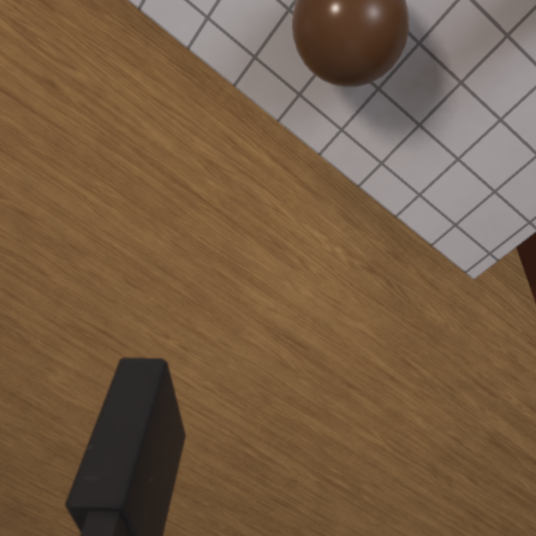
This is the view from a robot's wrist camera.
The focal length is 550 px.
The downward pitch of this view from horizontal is 53 degrees.
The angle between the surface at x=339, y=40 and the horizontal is 8 degrees.
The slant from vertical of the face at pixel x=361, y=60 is 65 degrees.
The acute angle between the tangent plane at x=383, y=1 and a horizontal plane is 49 degrees.
